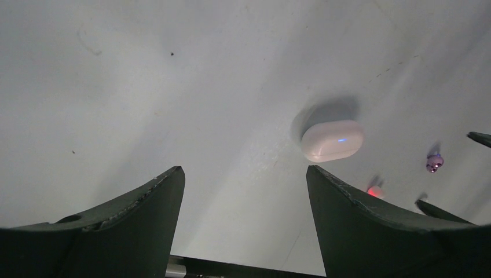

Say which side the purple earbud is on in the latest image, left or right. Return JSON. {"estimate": "right"}
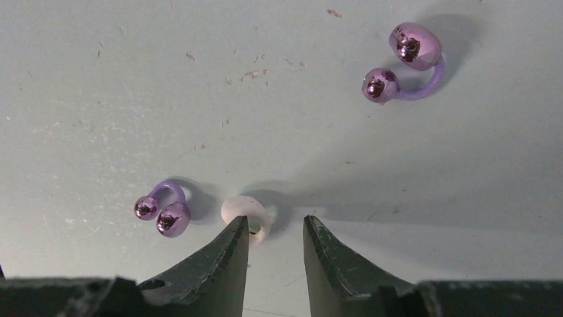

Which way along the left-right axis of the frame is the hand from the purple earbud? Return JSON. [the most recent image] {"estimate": "right"}
